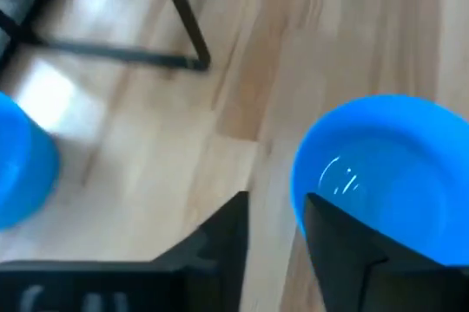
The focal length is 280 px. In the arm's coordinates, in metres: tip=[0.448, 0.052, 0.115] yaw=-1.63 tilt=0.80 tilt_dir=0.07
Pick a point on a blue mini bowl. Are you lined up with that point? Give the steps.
Blue mini bowl: pixel (401, 174)
Where the gripper would land if it went straight down: (288, 245)
Offset right in the picture ≈ 0.081 m
Offset up in the picture ≈ 0.044 m
Picture right, in the arm's axes = (cos(yaw), sin(yaw)) = (cos(-1.63), sin(-1.63)) = (-0.059, -0.998)
Picture up, in the arm's axes = (-sin(yaw), cos(yaw)) = (0.998, -0.059)
Move = offset right × picture right + offset up × picture up = 0.081 × (-0.059, -0.998) + 0.044 × (0.998, -0.059) = (0.039, -0.083) m
New position = tip + move = (0.448, 0.052) + (0.039, -0.083) = (0.487, -0.031) m
Distance to move = √(0.039² + (-0.083)²) = 0.092 m
Lined up (within 0.02 m)? 0.092 ≥ 0.02, so no
